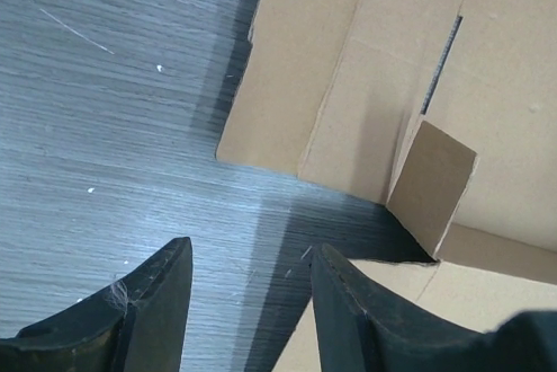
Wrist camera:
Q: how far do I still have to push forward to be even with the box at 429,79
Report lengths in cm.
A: 13.9
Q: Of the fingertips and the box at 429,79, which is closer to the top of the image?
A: the box at 429,79
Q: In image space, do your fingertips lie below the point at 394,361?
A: no
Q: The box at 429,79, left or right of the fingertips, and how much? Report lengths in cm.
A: right by 10.7
